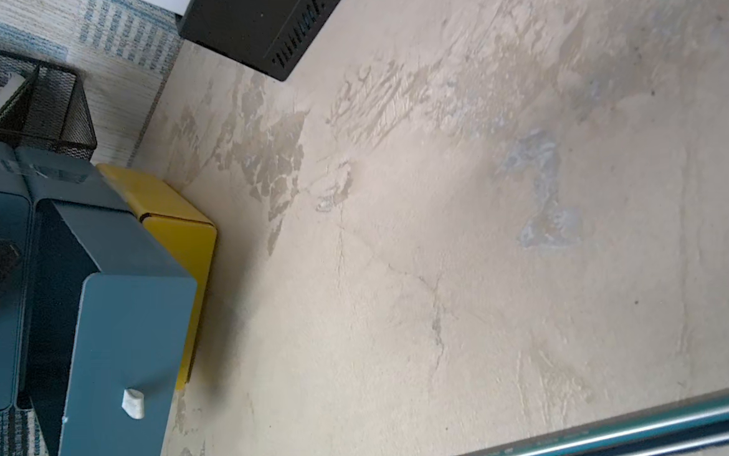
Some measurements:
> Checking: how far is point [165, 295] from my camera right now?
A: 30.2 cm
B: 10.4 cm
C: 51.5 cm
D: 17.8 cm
A
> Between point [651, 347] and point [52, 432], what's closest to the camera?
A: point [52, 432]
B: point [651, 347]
B
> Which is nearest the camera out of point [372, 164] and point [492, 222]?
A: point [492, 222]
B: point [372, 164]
A
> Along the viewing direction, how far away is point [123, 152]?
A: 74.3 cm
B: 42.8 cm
A
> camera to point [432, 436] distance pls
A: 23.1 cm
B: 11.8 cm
A
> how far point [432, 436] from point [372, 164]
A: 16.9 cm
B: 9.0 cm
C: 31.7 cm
A
